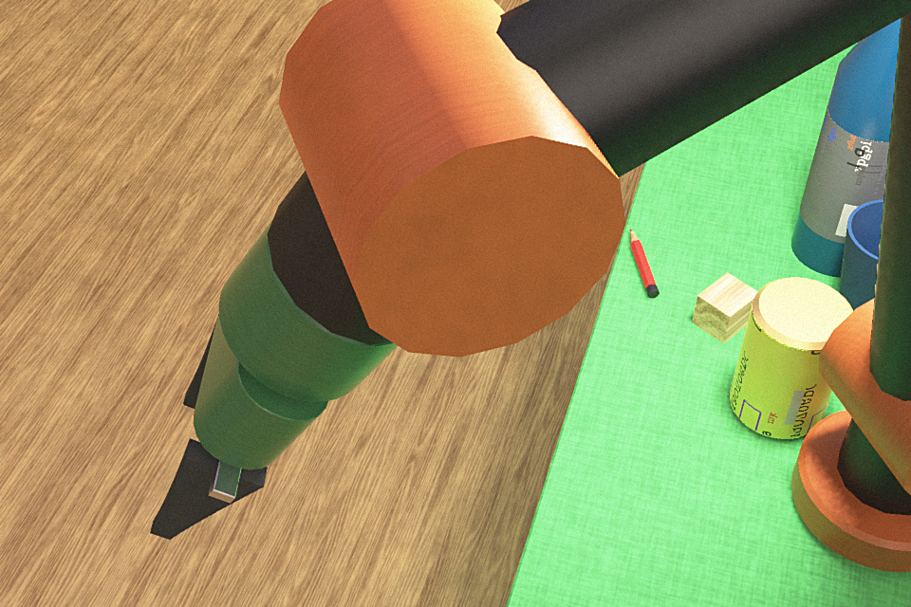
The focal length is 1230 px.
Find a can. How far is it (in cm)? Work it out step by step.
Pixel: (786, 358)
Opposite edges: (769, 436), (809, 279)
Span in the image = √((809 - 769)² + (436 - 279)²) = 162 px
Real span ≈ 12.6 cm
Depth = focal length · real span / span in the image = 1230 · 12.6 / 162 = 95.7 cm
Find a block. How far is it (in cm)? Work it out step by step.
Pixel: (724, 307)
Opposite edges: (707, 332), (740, 282)
Span in the image = √((740 - 707)² + (332 - 282)²) = 60 px
Real span ≈ 5.0 cm
Depth = focal length · real span / span in the image = 1230 · 5.0 / 60 = 102.5 cm
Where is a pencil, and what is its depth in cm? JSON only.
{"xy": [643, 266], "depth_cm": 107.3}
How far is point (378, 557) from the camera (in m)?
1.715
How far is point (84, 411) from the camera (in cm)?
189.5
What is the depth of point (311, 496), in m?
1.786
